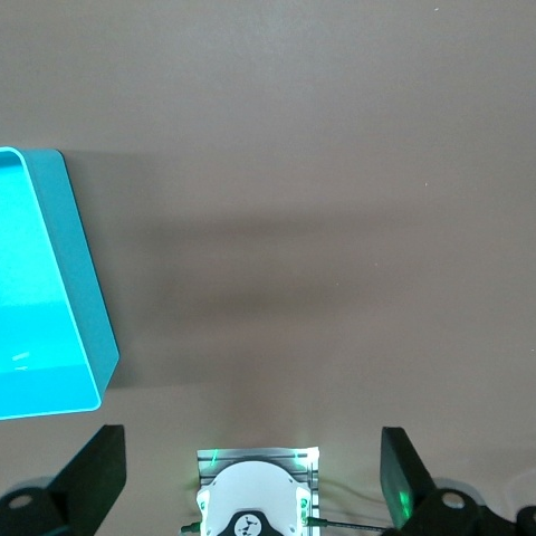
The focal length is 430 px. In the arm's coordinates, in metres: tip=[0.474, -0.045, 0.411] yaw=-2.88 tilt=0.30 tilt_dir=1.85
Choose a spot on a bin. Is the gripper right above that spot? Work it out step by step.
Bin: at (89, 324)
Going straight down, the gripper lands at: (271, 198)
Error right in the picture ≈ -0.228 m
Error up in the picture ≈ -0.135 m
Picture right, in the arm's axes = (cos(yaw), sin(yaw)) = (cos(-2.88), sin(-2.88)) = (-0.966, -0.259)
Picture up, in the arm's axes = (-sin(yaw), cos(yaw)) = (0.259, -0.966)
Move = error right × picture right + error up × picture up = -0.228 × (-0.966, -0.259) + (-0.135) × (0.259, -0.966) = (0.185, 0.189) m
New position = tip + move = (0.474, -0.045) + (0.185, 0.189) = (0.659, 0.144) m
Distance to move = √(0.185² + 0.189²) = 0.264 m
Lined up (within 0.02 m)? 0.264 ≥ 0.02, so no
